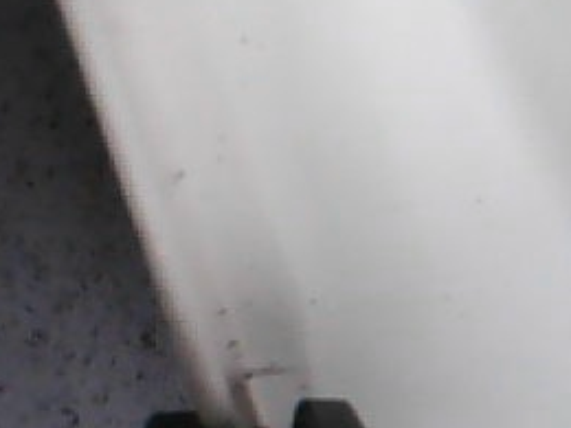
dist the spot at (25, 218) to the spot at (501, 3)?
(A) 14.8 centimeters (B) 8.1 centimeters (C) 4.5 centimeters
(A)
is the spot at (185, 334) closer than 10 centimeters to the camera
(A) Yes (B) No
(B)
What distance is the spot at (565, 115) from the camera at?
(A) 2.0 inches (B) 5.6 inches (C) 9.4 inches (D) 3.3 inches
(B)
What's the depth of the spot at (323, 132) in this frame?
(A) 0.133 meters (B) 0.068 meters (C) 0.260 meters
(A)
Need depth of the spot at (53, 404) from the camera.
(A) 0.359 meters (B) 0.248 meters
(B)
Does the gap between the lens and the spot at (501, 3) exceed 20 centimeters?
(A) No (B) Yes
(A)
